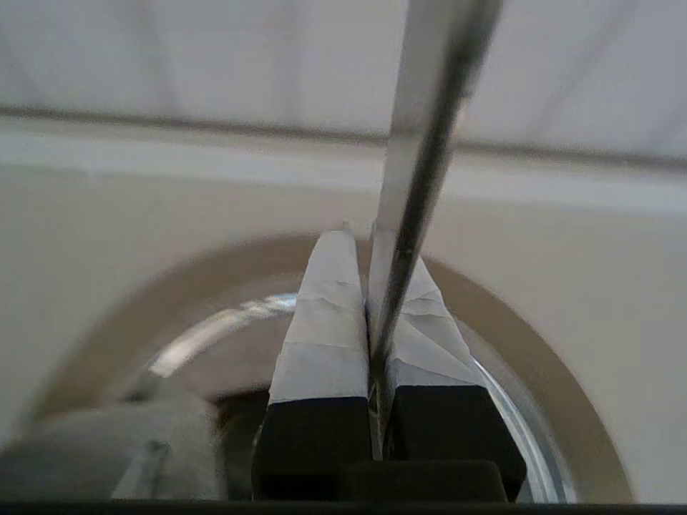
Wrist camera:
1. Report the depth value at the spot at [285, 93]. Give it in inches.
11 inches
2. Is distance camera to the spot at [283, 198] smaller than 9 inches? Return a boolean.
false
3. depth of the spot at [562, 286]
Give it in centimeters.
29 centimeters
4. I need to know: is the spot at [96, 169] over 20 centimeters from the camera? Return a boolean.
true
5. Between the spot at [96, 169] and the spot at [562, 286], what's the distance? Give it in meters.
0.31 meters
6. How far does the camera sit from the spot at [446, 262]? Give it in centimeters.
29 centimeters
